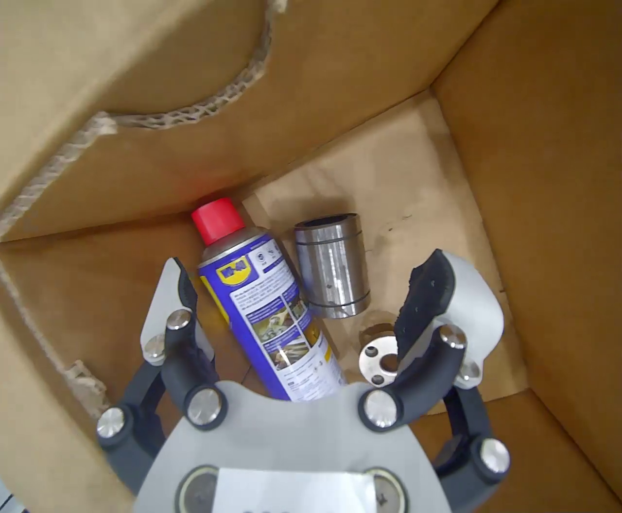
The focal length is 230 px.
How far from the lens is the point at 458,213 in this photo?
0.596ft

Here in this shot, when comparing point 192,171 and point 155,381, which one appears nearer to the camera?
point 155,381

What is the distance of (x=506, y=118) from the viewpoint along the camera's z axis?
0.108 metres

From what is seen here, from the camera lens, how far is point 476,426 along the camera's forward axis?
0.059 meters

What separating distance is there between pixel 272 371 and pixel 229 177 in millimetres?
142

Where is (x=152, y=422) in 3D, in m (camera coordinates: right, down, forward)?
(-0.047, 0.056, 0.069)

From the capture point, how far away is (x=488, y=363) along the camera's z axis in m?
0.205

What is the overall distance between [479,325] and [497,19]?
12.3cm

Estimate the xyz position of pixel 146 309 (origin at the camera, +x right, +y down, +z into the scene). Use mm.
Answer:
(-91, 37, 135)

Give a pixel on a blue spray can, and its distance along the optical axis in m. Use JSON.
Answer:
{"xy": [266, 295], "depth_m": 0.163}

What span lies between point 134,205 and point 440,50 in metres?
0.173

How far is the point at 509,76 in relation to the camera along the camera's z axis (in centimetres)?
9.3

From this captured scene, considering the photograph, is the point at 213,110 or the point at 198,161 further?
the point at 198,161

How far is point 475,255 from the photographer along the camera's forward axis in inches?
7.37

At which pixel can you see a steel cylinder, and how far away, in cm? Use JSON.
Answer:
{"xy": [332, 265], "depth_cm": 15.7}

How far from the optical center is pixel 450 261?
0.079m

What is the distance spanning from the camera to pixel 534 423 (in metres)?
0.171

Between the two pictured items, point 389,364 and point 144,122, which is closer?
point 144,122

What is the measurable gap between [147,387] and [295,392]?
12.6 centimetres
